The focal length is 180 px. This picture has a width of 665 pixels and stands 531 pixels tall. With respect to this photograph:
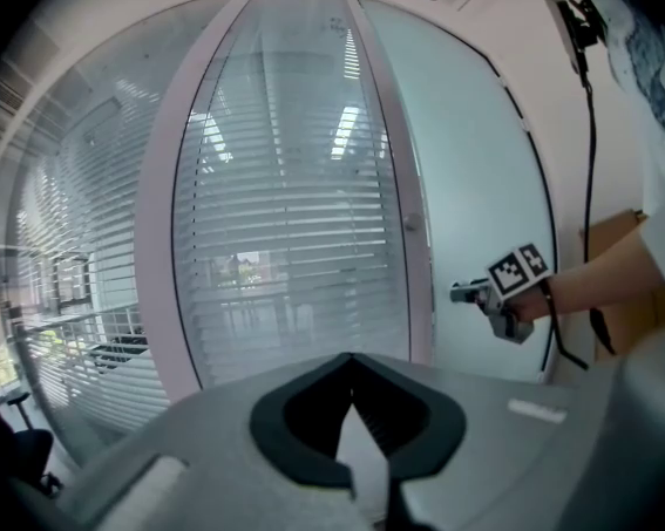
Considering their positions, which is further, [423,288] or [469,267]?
[469,267]

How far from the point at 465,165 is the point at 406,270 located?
34.3cm

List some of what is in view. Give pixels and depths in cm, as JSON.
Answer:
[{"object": "door", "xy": [466, 179], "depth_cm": 34.8}]

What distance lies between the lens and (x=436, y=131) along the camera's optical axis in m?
0.336

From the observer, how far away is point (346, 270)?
28.0 centimetres

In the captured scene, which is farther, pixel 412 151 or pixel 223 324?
pixel 412 151

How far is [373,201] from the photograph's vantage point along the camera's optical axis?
0.288 metres

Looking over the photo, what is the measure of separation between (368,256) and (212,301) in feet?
0.848

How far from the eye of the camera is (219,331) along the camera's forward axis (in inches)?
9.63

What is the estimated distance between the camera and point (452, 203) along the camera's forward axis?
1.107 feet

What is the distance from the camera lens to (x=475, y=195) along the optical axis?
353 mm

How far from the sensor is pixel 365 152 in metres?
0.285

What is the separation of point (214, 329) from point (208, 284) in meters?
0.073

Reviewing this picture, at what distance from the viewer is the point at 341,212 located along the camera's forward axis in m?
0.279

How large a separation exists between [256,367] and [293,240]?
0.215 meters

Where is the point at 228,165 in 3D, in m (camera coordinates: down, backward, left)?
(-0.162, -0.244, 0.171)

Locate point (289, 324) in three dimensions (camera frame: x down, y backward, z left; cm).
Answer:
(9.1, -26.5, 6.8)
